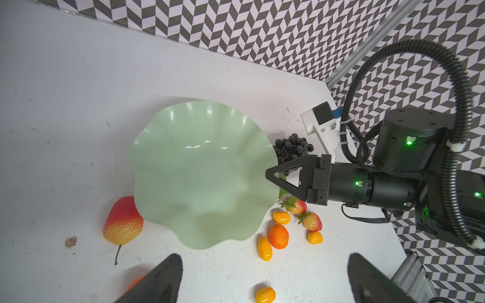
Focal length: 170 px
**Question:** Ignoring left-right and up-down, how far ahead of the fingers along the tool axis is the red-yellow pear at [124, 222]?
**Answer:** ~93 mm.

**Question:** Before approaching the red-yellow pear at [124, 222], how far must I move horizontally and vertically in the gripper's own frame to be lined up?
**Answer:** Left by 162 mm; down by 72 mm.

